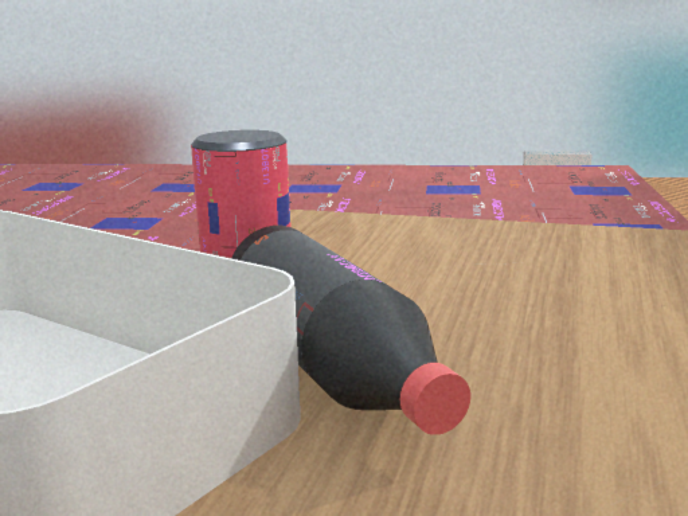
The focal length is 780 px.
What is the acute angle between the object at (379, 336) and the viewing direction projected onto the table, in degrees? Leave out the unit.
25
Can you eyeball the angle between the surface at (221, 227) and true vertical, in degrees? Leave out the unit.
0
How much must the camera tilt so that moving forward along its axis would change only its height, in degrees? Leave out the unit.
72
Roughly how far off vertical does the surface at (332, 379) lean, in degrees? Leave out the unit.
10
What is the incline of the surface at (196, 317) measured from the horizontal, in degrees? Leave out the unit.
90
